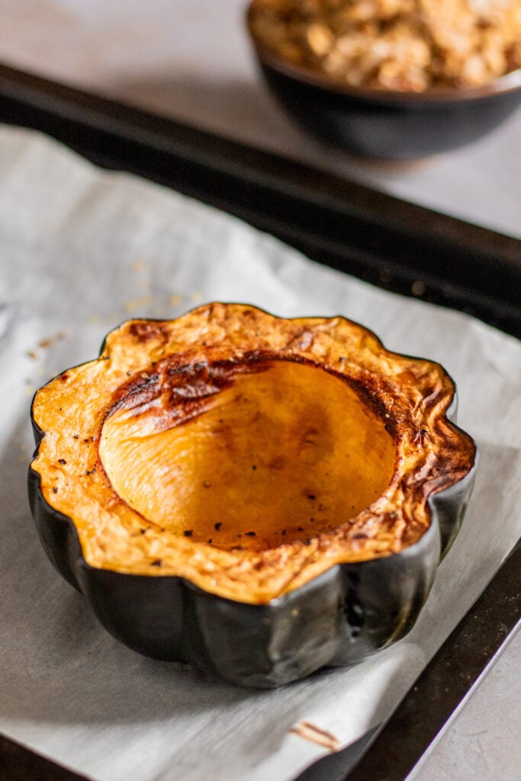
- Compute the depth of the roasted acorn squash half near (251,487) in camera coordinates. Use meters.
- roughly 0.456 meters
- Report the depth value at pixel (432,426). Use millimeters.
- roughly 421 millimeters
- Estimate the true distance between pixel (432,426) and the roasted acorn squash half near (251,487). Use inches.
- roughly 2.5 inches
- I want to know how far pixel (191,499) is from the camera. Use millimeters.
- roughly 453 millimeters
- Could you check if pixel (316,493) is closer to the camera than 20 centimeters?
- nope
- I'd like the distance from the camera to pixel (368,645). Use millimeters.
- roughly 411 millimeters
